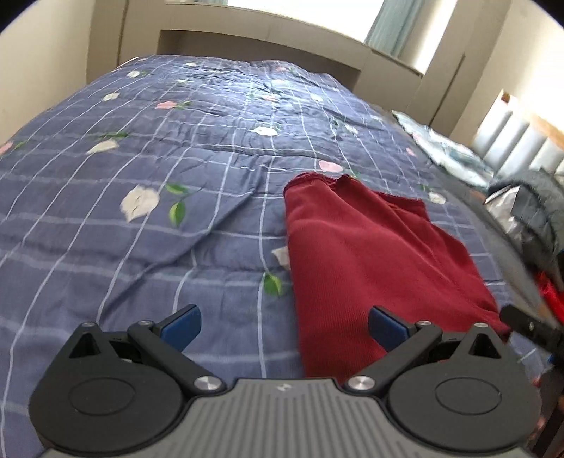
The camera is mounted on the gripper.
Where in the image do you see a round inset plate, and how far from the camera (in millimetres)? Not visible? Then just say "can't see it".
can't see it

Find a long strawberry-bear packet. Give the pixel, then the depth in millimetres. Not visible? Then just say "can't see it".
can't see it

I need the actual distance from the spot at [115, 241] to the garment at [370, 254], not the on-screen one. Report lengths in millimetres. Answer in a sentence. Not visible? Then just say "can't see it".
The spot at [115, 241] and the garment at [370, 254] are 234 mm apart.

